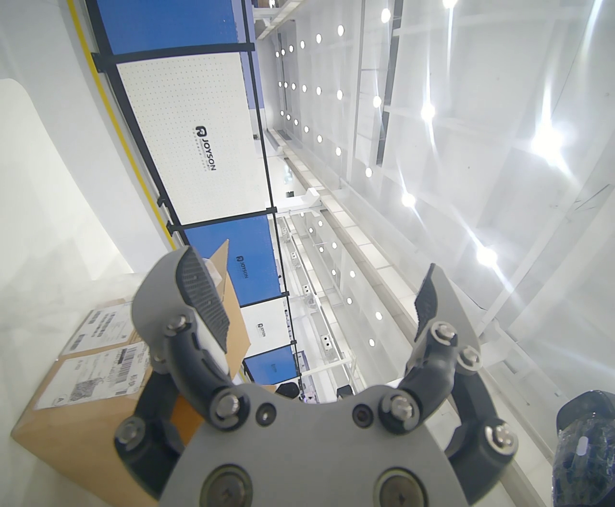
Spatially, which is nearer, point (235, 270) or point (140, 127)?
point (140, 127)

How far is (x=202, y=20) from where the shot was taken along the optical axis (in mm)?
1533

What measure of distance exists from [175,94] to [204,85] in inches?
9.85

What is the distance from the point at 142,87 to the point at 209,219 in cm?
125.7

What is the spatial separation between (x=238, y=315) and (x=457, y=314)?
58.8cm

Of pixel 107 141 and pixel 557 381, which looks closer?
pixel 107 141

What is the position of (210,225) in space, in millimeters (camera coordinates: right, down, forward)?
(-1166, -317, 2562)

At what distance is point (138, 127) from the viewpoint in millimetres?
1832

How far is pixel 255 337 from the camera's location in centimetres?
403.8

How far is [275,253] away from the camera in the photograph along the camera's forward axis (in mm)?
3483

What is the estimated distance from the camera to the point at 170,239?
7.956ft

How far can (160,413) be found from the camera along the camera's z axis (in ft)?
0.232

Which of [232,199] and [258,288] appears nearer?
[232,199]

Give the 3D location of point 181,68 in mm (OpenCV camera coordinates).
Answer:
(-1024, -1426, 1679)

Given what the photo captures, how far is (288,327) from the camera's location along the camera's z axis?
13.410 feet

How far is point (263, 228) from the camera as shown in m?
2.789

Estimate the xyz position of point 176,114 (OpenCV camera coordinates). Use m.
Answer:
(-1.159, -1.163, 1.858)

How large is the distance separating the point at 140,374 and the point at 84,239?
0.301 m

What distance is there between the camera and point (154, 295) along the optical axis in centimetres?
8.1

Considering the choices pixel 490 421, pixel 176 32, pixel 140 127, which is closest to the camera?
pixel 490 421

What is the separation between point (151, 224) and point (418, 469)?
2548 mm

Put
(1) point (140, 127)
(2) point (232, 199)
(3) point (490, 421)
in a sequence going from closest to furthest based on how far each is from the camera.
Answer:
(3) point (490, 421) → (1) point (140, 127) → (2) point (232, 199)

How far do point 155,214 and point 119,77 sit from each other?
44.34 inches
